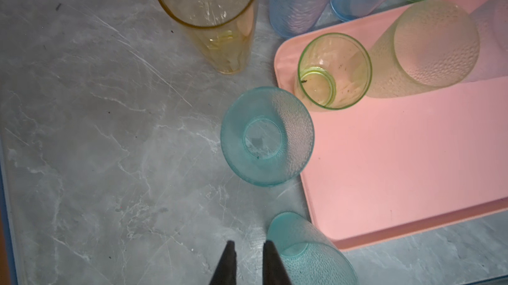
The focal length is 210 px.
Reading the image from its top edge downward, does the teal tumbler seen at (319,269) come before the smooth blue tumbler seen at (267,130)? No.
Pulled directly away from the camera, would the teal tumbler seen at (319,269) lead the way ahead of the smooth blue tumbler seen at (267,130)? No.
